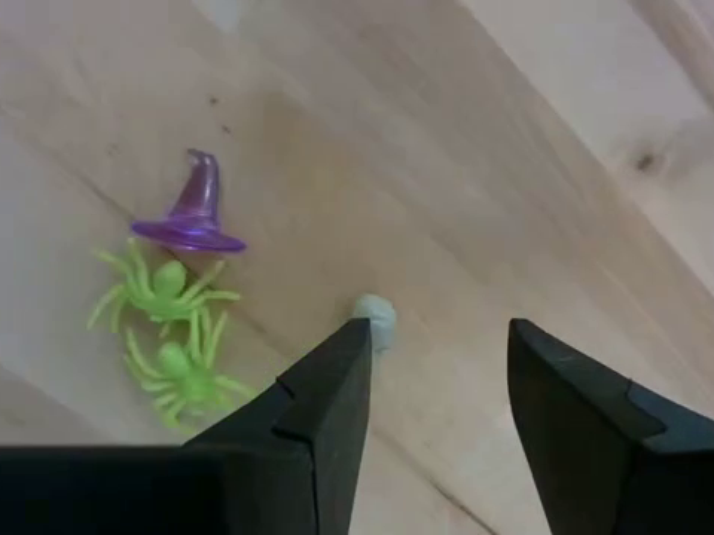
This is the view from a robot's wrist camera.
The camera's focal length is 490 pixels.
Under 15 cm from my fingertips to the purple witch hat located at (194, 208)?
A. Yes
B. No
A.

